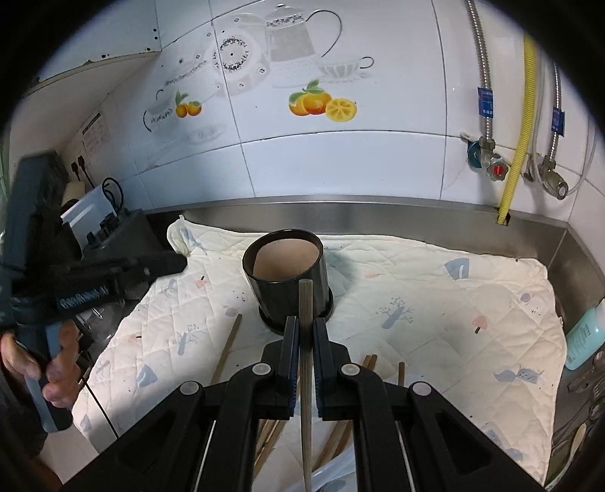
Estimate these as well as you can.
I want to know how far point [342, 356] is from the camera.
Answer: Point [342, 356] sits about 8.9 cm away.
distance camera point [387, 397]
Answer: Close to 6.0 cm.
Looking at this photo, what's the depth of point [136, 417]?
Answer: About 22.4 cm from the camera.
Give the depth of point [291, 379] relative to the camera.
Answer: It's 7.8 cm away.
